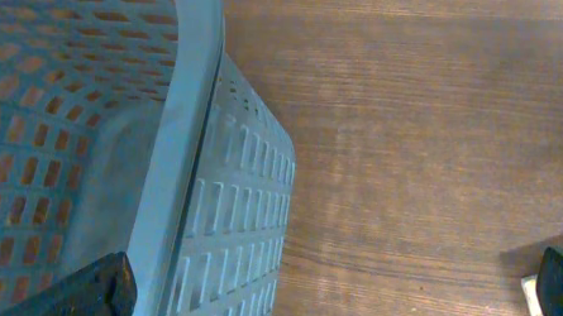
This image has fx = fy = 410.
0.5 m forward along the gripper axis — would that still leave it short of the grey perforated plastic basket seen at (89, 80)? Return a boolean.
False
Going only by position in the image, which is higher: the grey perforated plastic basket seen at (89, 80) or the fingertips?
The grey perforated plastic basket seen at (89, 80)
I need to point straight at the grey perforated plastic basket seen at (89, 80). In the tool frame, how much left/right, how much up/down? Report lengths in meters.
left: 0.24 and down: 0.06
